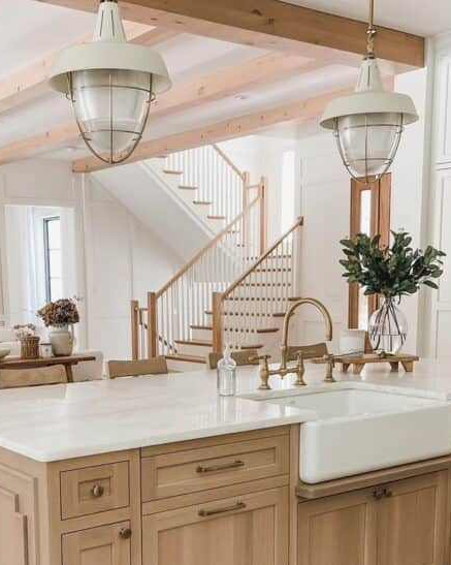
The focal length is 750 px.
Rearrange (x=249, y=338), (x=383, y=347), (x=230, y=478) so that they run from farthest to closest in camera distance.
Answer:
(x=249, y=338)
(x=383, y=347)
(x=230, y=478)

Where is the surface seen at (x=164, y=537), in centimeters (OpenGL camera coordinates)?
(-19, -78, -224)

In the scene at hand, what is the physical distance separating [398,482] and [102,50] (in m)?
1.88

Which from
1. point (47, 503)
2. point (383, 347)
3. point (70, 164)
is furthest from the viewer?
point (70, 164)

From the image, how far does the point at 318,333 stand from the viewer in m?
8.48

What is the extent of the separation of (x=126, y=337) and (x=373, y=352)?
7.23 metres

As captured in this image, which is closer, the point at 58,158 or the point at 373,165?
the point at 373,165

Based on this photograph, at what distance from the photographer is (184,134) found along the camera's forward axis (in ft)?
27.6

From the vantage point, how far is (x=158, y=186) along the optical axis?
9.69 meters

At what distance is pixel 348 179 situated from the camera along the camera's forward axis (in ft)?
27.0

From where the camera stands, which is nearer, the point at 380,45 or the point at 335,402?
the point at 335,402

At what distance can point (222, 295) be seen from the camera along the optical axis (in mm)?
8328

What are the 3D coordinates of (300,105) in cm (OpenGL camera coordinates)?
(69, 163, -730)

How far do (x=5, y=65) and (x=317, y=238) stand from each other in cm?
395

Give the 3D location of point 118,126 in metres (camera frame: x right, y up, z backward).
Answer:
(-0.33, 0.47, -2.32)

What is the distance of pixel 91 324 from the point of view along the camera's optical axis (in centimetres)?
1047

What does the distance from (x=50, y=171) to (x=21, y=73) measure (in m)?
4.28

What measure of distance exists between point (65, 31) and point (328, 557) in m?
3.88

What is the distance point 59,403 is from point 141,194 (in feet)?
24.8

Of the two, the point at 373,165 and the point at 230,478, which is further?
the point at 373,165

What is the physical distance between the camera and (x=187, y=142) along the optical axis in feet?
27.5

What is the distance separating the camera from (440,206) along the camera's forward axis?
5.40 metres

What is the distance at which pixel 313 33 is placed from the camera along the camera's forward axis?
15.5 feet
